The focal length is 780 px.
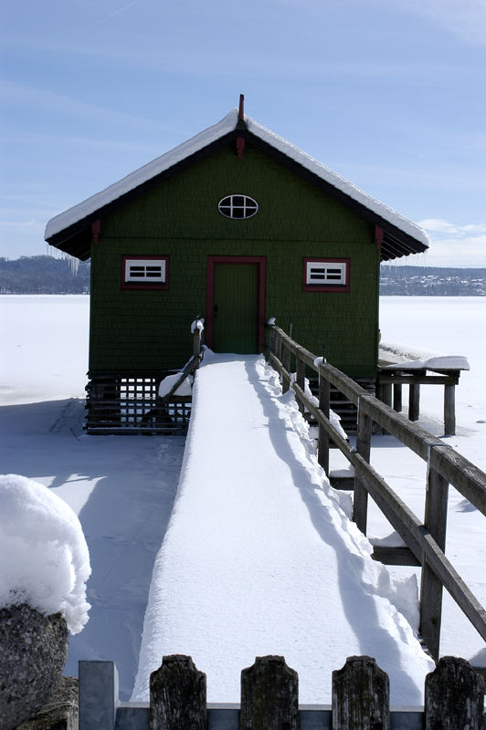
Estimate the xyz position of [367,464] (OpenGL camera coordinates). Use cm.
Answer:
(89, -72, -556)

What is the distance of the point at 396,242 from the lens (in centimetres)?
1630

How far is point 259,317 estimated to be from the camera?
15.8 metres

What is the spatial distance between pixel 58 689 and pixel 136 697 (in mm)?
705

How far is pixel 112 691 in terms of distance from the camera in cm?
210

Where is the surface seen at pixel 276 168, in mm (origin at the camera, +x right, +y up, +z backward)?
(654, 3864, -15234)

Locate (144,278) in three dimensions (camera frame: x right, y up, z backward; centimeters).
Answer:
(-195, 172, -1542)

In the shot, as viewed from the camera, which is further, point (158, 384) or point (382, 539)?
point (158, 384)

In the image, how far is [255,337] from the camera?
16000mm

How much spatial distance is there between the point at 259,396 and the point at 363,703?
27.9ft

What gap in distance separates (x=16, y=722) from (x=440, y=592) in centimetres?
263

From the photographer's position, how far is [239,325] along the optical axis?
1593 cm

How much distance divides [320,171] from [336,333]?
10.6 feet

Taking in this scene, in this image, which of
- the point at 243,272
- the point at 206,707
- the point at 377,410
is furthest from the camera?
the point at 243,272

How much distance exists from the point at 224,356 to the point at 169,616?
461 inches

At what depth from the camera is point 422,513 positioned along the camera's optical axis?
9594 millimetres

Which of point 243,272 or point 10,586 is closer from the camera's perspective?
point 10,586

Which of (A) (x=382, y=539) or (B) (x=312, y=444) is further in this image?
(B) (x=312, y=444)

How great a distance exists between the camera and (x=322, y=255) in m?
15.5

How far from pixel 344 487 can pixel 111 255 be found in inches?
341

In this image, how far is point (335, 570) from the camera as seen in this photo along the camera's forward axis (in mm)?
4336

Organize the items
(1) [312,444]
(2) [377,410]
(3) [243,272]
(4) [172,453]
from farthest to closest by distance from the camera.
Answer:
(3) [243,272] → (4) [172,453] → (1) [312,444] → (2) [377,410]

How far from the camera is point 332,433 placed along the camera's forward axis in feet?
23.0
